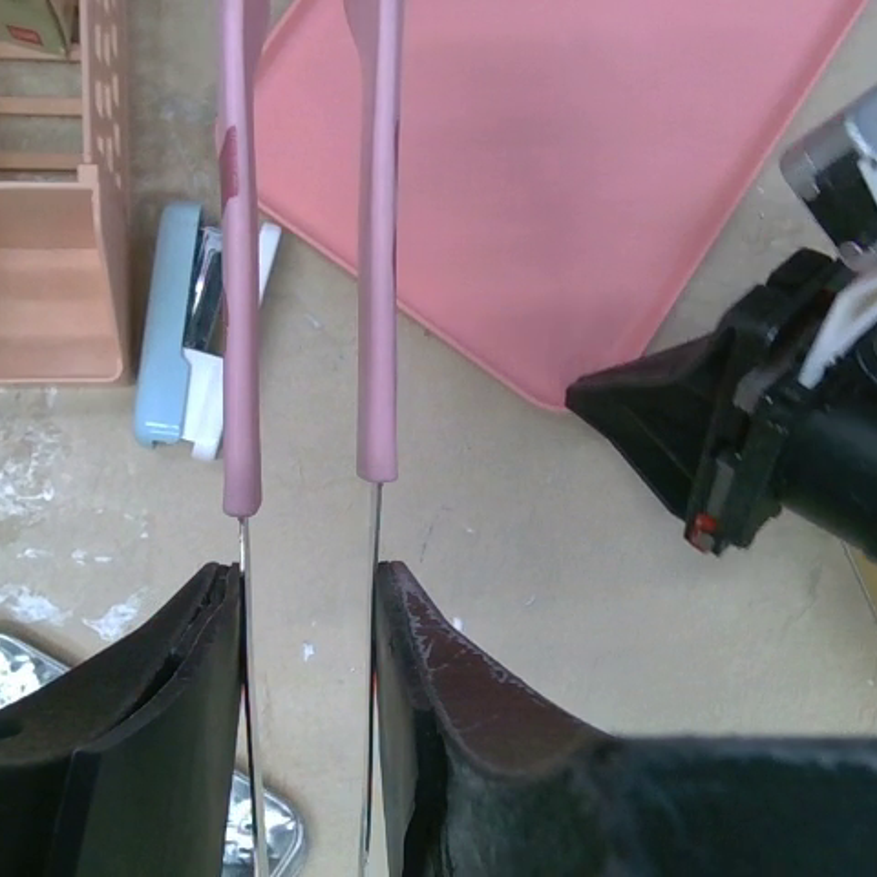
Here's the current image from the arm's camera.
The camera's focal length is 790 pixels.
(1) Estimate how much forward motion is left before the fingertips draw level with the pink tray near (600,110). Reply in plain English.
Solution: About 28.9 cm.
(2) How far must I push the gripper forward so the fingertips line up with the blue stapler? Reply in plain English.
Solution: The blue stapler: 15.4 cm.
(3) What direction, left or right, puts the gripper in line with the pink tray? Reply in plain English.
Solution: Right!
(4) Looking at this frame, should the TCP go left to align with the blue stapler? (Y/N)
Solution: Y
